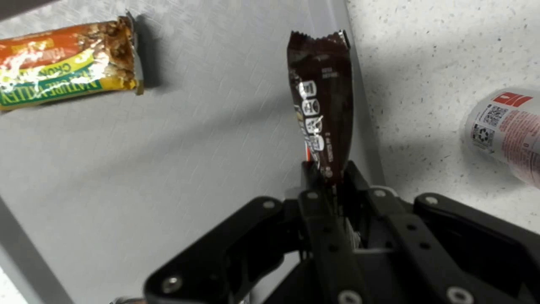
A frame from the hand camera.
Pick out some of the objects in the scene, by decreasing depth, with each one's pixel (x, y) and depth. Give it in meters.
gray tray: [98, 192]; 0.241 m
white red plastic bottle: [504, 126]; 0.197 m

